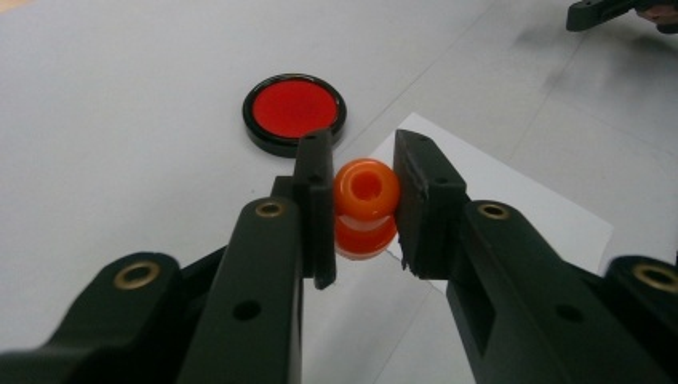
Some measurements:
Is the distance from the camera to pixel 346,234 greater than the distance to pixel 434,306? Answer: no
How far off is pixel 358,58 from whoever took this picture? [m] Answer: 0.287 m
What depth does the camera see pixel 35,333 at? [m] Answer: 0.153 m
